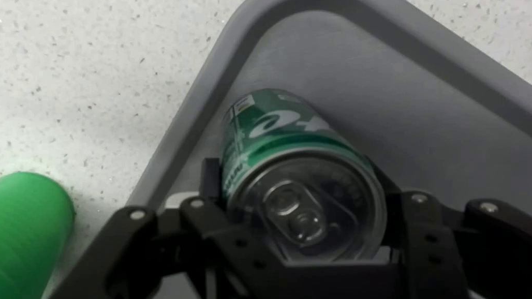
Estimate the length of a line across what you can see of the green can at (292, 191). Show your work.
True span ≈ 4.6 cm
Opposite edges: (259, 228), (342, 137)
Span in pixels = sqrt((342 - 259)^2 + (228 - 137)^2) = 123 px
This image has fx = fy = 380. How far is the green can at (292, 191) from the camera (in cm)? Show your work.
Depth = focal length * true span / span in pixels = 380 * 4.6 / 123 = 14.2 cm
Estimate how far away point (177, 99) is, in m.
0.226
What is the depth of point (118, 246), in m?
0.102
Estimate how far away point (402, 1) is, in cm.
18.8
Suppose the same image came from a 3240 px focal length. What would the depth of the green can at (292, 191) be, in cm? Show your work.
Depth = focal length * true span / span in pixels = 3240 * 4.6 / 123 = 121.2 cm
